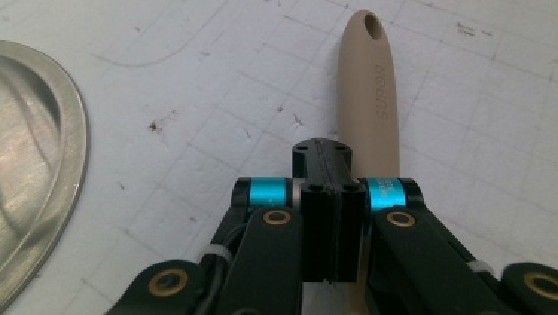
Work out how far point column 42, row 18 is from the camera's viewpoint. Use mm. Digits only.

168

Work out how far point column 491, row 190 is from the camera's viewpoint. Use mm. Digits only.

116

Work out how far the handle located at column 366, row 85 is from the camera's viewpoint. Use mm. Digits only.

102

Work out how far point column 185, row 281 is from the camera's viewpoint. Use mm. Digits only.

52

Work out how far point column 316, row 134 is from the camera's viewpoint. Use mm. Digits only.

130

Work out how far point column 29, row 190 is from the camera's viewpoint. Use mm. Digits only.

123

